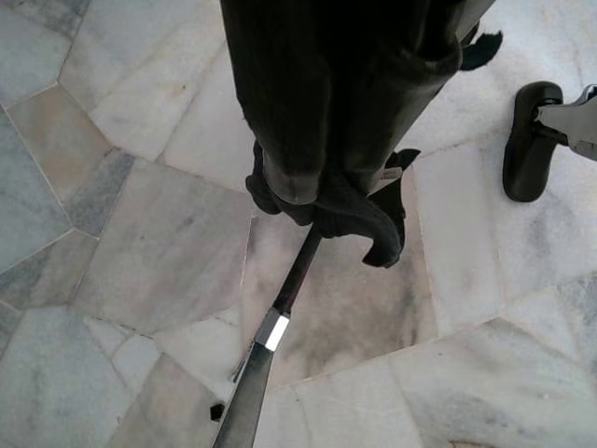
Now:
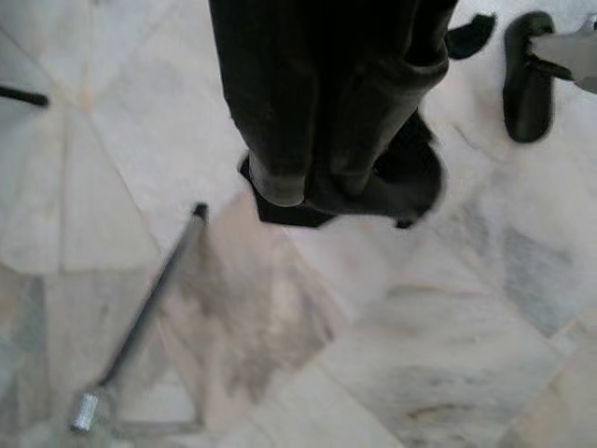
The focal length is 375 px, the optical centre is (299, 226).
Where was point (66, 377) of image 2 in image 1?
[109, 271]
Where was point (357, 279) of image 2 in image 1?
[465, 298]
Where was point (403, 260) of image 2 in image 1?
[515, 298]
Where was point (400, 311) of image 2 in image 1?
[490, 343]
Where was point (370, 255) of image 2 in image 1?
[488, 280]
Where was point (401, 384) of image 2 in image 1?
[457, 410]
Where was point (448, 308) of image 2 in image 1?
[534, 358]
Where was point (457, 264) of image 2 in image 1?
[562, 322]
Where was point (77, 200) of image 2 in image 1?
[215, 96]
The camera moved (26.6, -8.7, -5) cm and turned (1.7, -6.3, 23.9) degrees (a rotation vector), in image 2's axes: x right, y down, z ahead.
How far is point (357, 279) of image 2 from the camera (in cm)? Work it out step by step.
Match in image 1: (465, 298)
Lens distortion: small
Without the rotation = (465, 298) rotated by (-1.7, 6.3, -23.9) degrees = (535, 227)
Parallax in x = 535 − 357 = 178 px
Pixels from centre = 535 − 299 = 236 px
Depth = (focal length × move right − pixels from centre × move ahead) ÷ parallax = (375 × 26.6 − 236 × (-5)) ÷ 178 = (9975 − (-1180)) ÷ 178 = 11155 ÷ 178 = 62.7 cm
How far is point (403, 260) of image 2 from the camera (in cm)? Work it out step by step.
Match in image 1: (515, 298)
Lens distortion: small
Without the rotation = (515, 298) rotated by (-1.7, 6.3, -23.9) degrees = (588, 205)
Parallax in x = 588 − 403 = 185 px
Pixels from centre = 588 − 299 = 289 px
Depth = (focal length × move right − pixels from centre × move ahead) ÷ parallax = (375 × 26.6 − 289 × (-5)) ÷ 185 = (9975 − (-1445)) ÷ 185 = 11420 ÷ 185 = 61.7 cm
